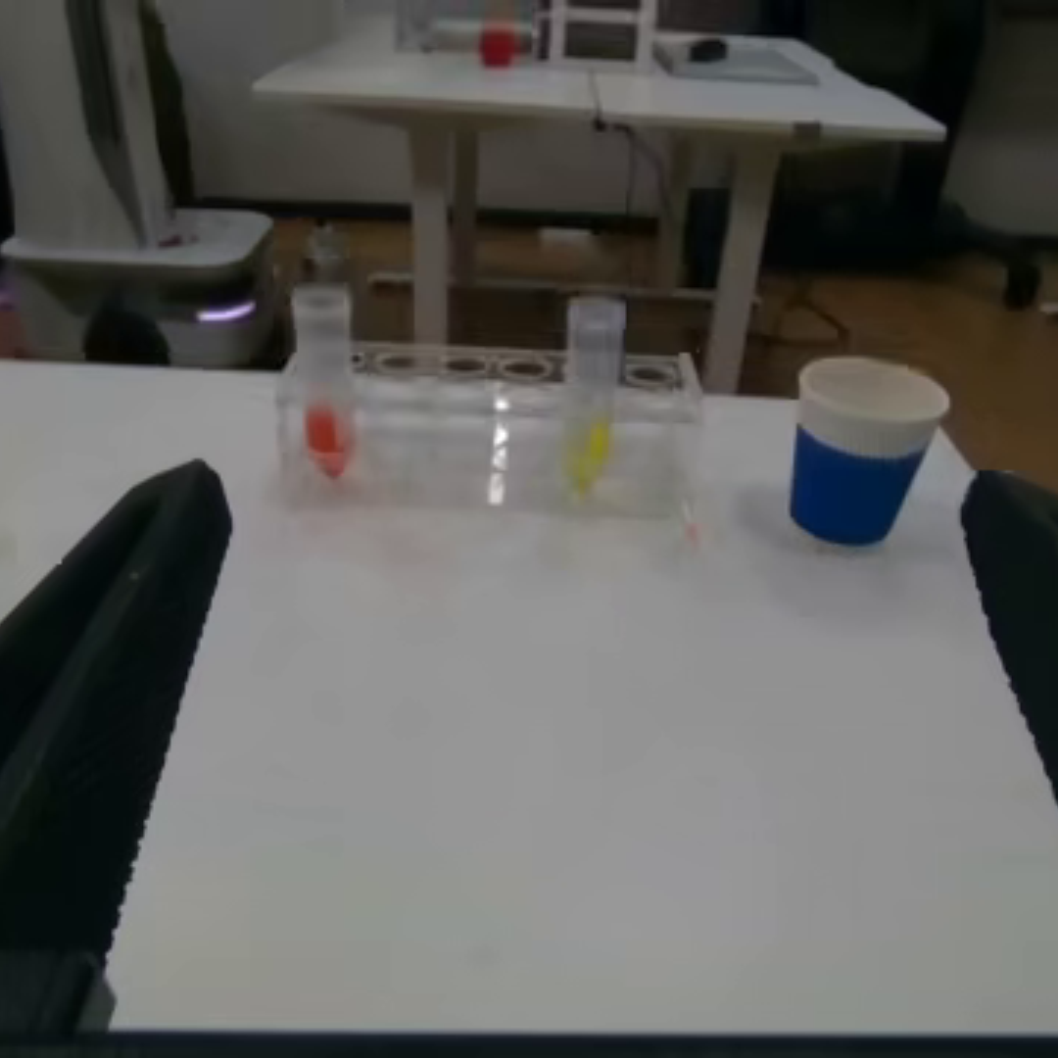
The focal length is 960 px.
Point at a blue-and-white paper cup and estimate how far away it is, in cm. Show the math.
Position in the image: (874, 409)
Endpoints: (862, 546), (876, 361)
Apparent size = √((876 - 862)² + (546 - 361)²) = 186 px
Real size ≈ 10.5 cm
Distance = focal length · real size / apparent size = 960 · 10.5 / 186 = 54.2 cm
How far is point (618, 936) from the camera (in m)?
0.34
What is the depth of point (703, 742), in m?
0.42
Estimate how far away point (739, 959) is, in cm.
33.9
